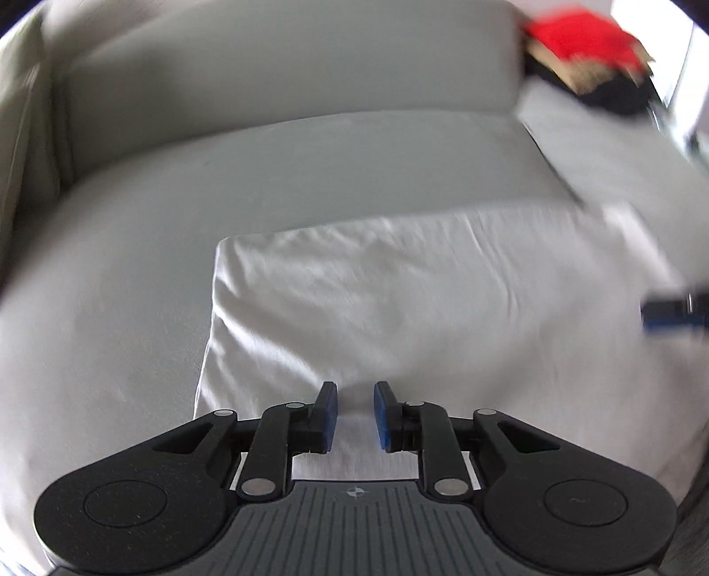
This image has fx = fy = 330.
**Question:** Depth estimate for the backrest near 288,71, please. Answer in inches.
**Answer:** around 18.3 in

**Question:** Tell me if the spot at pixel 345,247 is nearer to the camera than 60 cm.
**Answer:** yes

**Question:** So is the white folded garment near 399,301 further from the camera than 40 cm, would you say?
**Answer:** no

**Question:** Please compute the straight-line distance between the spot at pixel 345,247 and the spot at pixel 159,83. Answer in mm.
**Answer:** around 568 mm

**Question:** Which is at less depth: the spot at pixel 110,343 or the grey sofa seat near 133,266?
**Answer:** the spot at pixel 110,343

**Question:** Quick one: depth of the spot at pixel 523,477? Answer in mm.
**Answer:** around 59 mm

